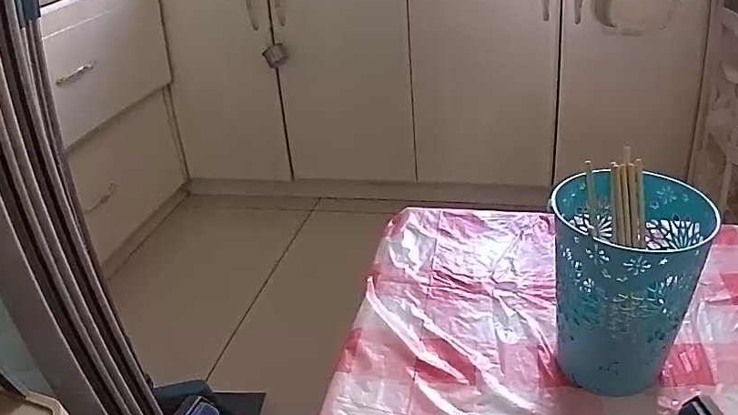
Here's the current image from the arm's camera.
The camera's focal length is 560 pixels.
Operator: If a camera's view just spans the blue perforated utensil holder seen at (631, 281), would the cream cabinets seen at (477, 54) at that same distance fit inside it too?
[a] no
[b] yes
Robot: [a]
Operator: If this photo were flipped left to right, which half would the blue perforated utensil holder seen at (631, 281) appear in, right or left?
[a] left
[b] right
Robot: [a]
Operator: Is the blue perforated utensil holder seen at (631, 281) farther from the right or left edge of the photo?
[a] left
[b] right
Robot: [a]
